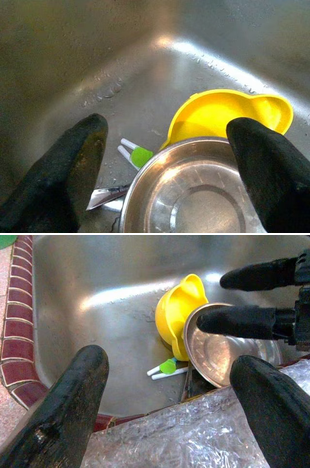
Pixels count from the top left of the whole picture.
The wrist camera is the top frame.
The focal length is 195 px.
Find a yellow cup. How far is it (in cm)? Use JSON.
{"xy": [227, 114], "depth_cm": 22.1}
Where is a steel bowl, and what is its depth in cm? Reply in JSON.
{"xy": [193, 195], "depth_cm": 19.3}
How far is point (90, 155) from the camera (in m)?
0.075
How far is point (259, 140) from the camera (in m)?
0.076
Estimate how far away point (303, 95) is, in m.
0.256
